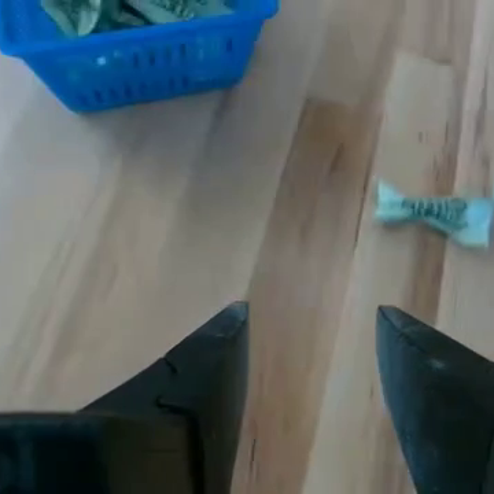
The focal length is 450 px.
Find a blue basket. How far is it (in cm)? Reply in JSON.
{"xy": [121, 67], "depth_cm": 19.4}
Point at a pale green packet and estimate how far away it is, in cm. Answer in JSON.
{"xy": [457, 214], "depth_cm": 21.8}
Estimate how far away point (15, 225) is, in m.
0.20
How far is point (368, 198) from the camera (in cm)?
22.7
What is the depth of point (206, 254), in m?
0.21
